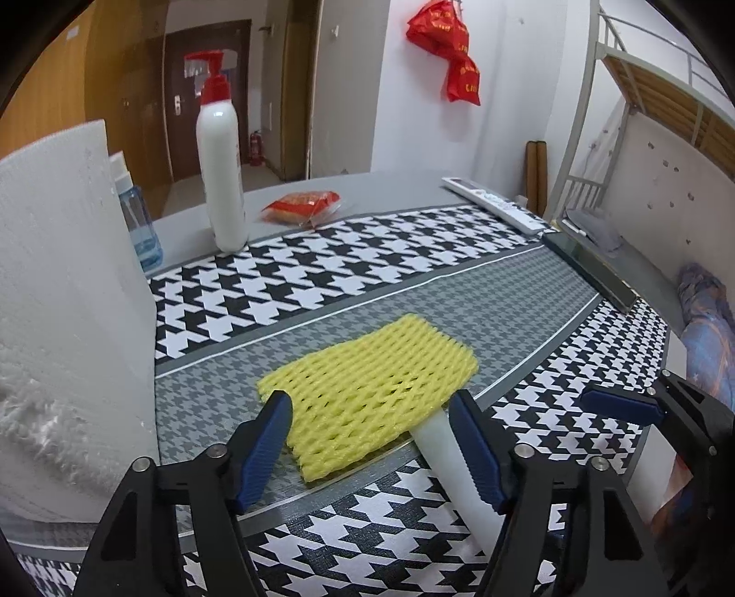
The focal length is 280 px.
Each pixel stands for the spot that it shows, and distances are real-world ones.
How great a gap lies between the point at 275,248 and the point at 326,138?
1640 millimetres

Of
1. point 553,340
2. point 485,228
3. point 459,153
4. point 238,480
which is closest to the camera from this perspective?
point 238,480

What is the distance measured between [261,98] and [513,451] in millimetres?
3809

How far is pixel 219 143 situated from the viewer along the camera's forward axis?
0.575 feet

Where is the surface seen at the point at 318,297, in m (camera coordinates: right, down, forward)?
(-0.040, -0.017, 0.214)

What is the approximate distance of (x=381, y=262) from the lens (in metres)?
0.254

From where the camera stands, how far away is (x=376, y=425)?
4.80 inches

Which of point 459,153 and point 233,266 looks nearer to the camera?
point 233,266

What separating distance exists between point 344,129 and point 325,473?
163.0 centimetres

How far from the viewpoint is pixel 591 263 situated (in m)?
0.300

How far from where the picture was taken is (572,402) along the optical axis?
0.530ft

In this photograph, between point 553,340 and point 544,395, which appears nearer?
point 544,395

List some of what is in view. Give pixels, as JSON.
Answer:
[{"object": "yellow foam net", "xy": [367, 397]}]

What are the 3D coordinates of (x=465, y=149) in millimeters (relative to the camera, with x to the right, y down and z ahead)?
(571, -1010, 1398)

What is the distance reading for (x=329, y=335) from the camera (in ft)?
0.620

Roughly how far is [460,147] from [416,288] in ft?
5.169

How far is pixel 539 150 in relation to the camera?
5.359 ft

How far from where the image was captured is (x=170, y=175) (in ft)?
7.974
